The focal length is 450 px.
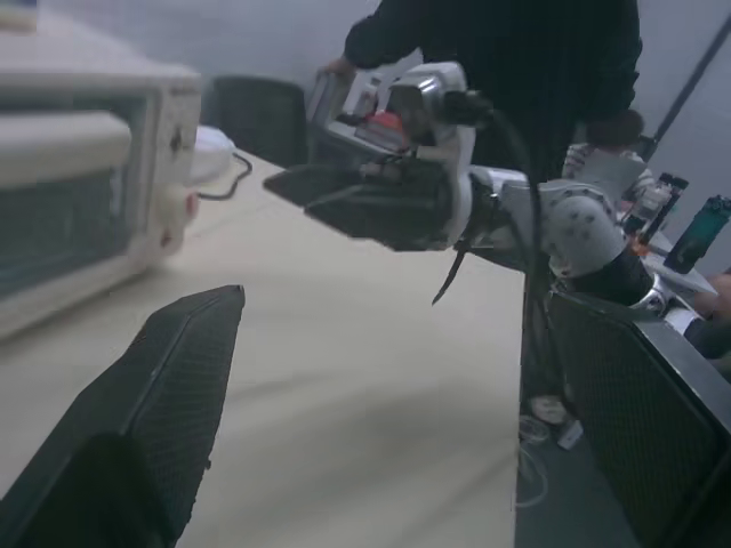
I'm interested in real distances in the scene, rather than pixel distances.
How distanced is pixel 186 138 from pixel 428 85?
0.689ft

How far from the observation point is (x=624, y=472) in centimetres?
7.1

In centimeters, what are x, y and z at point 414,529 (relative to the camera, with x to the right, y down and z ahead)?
(3.0, 15.5, 27.3)

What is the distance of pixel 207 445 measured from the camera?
7.7 cm

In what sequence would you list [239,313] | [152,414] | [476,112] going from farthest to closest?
1. [476,112]
2. [239,313]
3. [152,414]

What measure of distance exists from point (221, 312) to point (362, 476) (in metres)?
0.241

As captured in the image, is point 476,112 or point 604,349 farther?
point 476,112

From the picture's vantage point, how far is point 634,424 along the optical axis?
70 millimetres

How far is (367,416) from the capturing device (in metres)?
0.336

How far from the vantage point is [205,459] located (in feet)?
0.251

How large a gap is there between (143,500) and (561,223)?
31.9 cm

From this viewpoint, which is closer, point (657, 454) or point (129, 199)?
point (657, 454)

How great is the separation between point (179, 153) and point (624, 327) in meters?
0.363

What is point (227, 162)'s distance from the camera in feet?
2.014

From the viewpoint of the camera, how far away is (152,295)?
0.369 m

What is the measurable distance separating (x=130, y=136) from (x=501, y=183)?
0.264 metres

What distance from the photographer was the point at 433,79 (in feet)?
0.854

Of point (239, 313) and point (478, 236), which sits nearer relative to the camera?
point (239, 313)

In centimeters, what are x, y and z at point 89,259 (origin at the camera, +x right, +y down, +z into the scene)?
(-19.9, -1.2, 32.2)

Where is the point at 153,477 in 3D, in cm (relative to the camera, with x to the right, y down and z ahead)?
(-2.9, 2.7, 6.0)

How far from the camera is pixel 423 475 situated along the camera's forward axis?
12.16 inches

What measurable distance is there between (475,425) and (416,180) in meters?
0.206

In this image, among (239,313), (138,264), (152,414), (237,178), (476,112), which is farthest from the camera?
(237,178)
